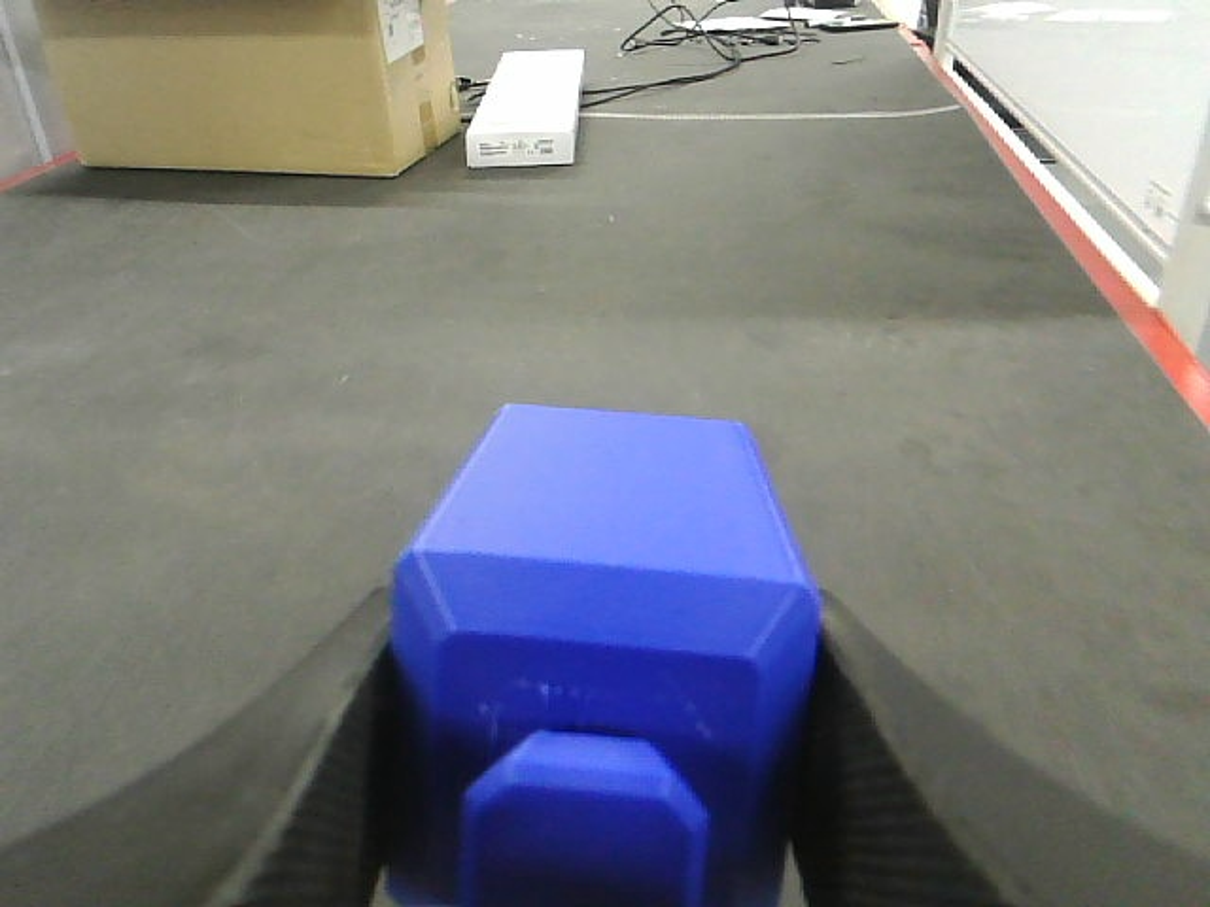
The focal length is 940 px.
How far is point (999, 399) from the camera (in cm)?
66.3
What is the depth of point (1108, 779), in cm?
39.1
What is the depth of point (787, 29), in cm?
212.6
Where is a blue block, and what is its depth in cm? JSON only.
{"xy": [602, 581], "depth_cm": 10.0}
